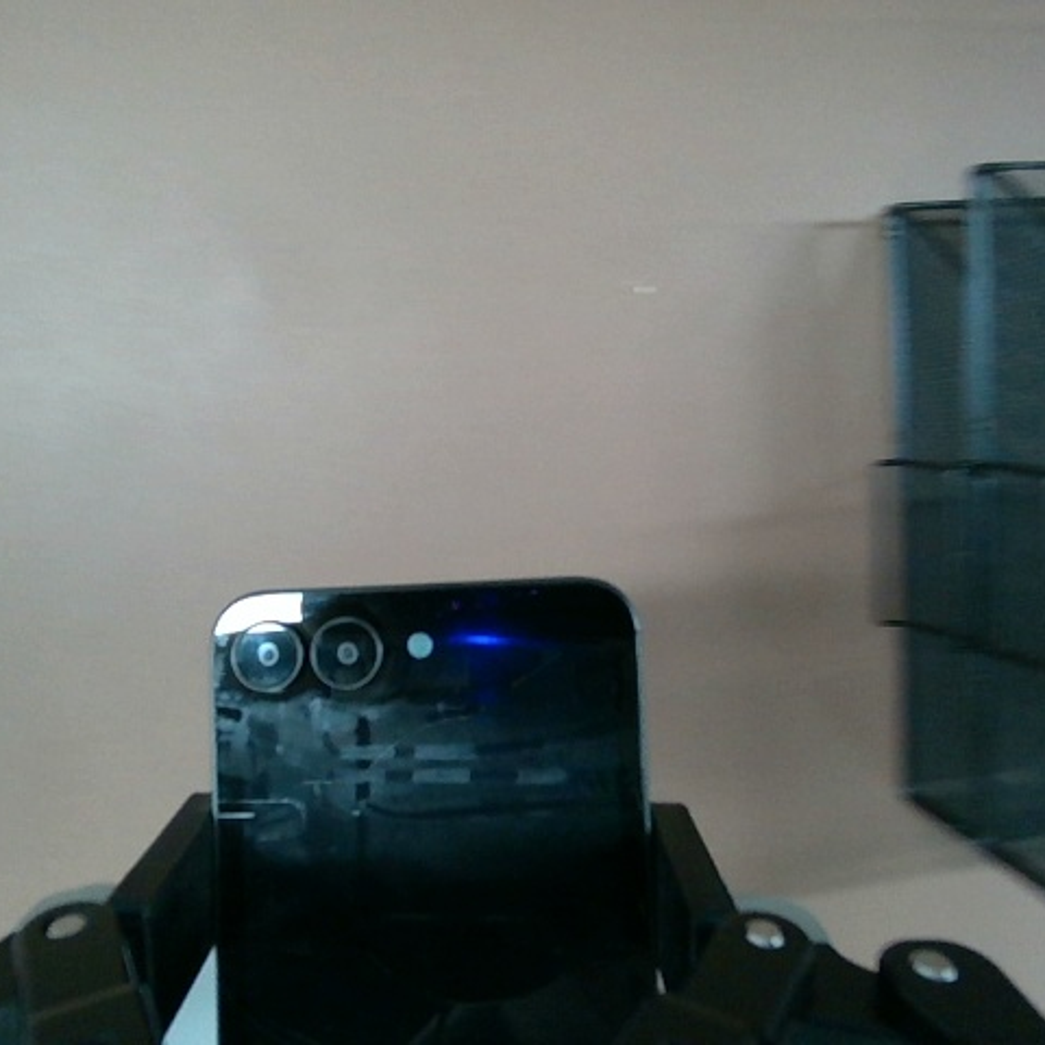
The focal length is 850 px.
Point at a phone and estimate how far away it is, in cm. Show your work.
Pixel: (436, 817)
Endpoints: (216, 819), (647, 810)
Size in the image = sqrt((647 - 216)^2 + (819 - 810)^2) = 431 px
Real size: about 7.2 cm
Depth = focal length * real size / size in the image = 850 * 7.2 / 431 = 14.2 cm
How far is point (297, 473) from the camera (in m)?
0.404
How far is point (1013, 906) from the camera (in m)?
0.491
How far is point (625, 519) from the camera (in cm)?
43.3
